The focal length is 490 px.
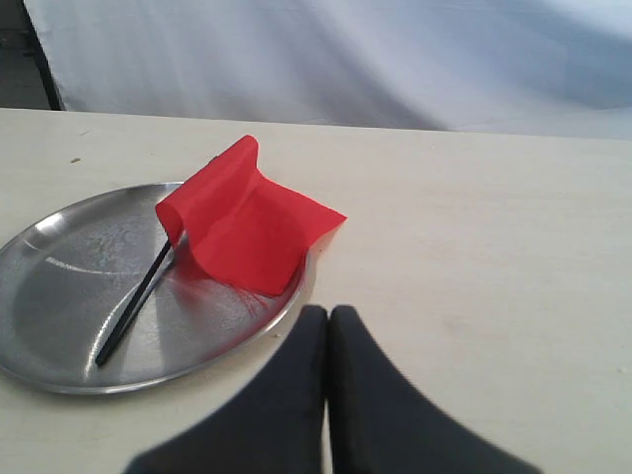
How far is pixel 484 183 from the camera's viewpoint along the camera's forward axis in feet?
1.803

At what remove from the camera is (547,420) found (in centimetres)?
31.1

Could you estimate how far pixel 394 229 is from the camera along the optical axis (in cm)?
47.7

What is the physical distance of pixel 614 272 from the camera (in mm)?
424

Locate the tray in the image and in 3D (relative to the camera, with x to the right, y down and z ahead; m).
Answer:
(57, 297), at (-0.202, 0.047, 0.390)

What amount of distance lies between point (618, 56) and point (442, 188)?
783mm

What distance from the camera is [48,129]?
2.193 feet

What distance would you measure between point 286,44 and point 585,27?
623 mm

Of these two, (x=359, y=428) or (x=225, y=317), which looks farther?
(x=225, y=317)

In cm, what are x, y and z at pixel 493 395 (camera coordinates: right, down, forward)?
(11.5, 10.2, 32.5)

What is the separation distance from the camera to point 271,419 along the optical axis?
69 mm

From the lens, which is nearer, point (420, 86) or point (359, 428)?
point (359, 428)

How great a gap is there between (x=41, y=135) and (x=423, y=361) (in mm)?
579

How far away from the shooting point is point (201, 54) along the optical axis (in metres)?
1.063

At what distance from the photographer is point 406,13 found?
100.2 cm

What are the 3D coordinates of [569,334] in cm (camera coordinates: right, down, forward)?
(18.6, 7.1, 36.7)

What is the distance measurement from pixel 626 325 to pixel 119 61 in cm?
107.7
